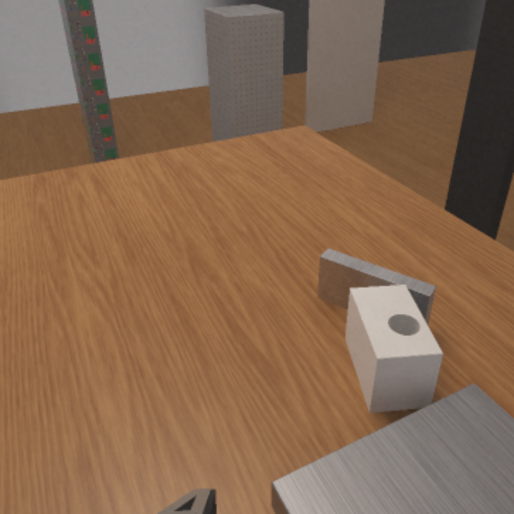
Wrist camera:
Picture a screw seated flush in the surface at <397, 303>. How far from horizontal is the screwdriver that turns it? roughly 90°
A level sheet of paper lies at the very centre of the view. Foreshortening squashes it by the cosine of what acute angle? roughly 55°
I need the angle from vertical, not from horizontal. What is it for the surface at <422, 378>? roughly 0°
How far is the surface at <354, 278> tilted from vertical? roughly 1°
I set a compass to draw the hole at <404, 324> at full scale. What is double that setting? roughly 2.7 cm
